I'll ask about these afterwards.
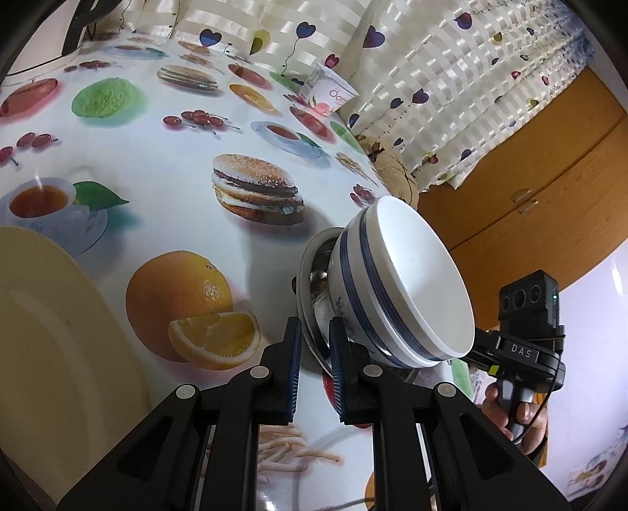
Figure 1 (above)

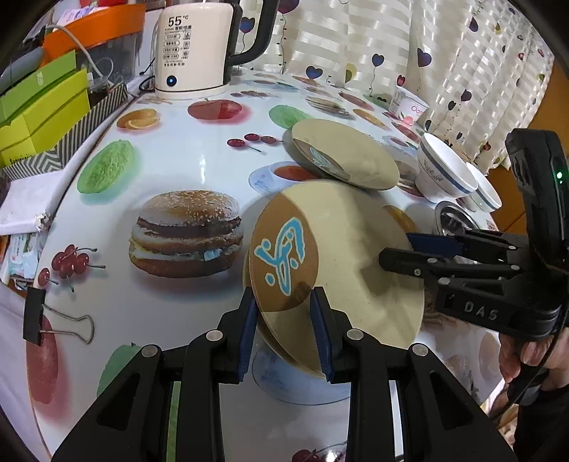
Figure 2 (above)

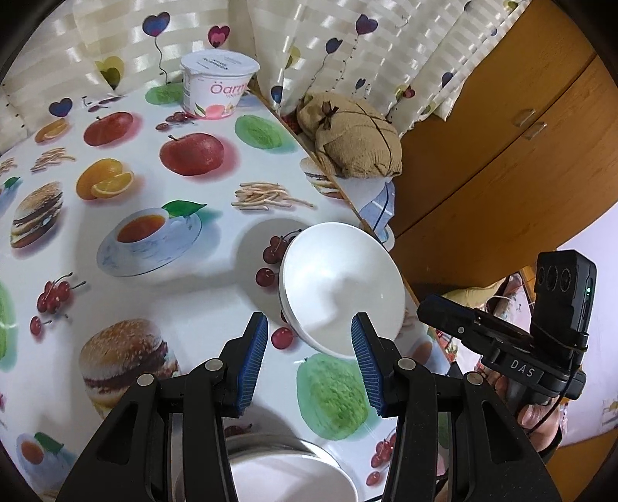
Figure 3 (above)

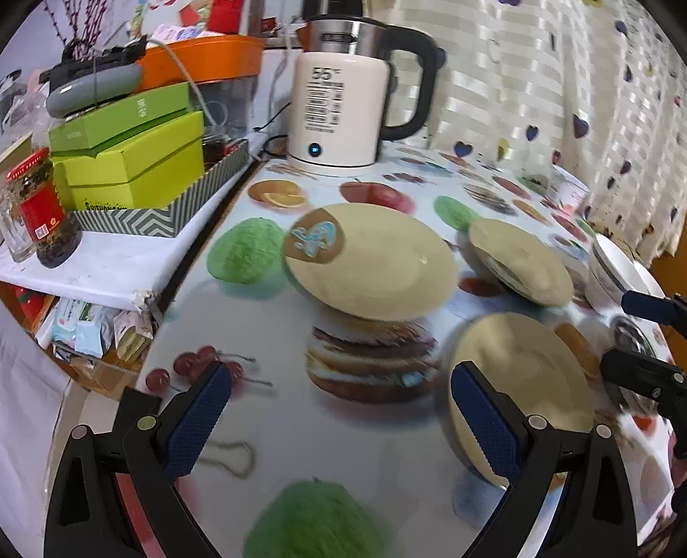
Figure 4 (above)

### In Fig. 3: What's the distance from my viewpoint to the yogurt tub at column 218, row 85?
23.3 cm

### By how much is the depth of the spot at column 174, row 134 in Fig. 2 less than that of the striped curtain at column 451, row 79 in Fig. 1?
31.4 cm

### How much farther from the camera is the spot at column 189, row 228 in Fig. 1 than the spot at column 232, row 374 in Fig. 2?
8.1 cm

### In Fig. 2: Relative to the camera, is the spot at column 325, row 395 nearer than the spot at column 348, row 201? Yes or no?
yes

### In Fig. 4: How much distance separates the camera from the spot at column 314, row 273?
20.9 cm

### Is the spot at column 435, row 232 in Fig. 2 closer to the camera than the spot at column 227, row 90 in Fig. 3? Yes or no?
yes

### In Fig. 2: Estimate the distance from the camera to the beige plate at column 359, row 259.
16.3 cm

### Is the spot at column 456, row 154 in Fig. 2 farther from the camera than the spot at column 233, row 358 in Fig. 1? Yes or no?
yes

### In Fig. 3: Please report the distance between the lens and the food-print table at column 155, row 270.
17.8 cm

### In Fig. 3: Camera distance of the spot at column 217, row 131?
28.1 cm

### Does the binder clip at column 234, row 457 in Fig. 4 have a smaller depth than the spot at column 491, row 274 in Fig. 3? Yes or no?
yes

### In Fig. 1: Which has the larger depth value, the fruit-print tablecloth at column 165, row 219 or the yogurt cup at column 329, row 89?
the yogurt cup

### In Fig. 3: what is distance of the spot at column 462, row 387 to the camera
6.3 cm

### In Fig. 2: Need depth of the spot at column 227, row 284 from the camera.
14.7 cm

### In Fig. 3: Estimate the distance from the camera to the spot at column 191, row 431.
4.5 cm

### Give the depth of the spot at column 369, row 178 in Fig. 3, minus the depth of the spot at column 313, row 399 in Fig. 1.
45.9 cm

